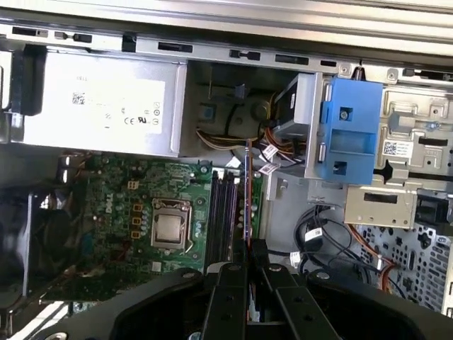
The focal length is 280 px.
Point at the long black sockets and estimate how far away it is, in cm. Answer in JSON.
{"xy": [225, 212], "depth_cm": 37.1}
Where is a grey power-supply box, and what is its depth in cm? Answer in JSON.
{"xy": [106, 106], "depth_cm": 22.8}
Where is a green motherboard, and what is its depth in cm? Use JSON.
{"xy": [120, 206], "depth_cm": 37.0}
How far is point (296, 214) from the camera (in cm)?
39.9
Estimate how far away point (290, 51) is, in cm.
21.7
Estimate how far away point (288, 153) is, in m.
0.358
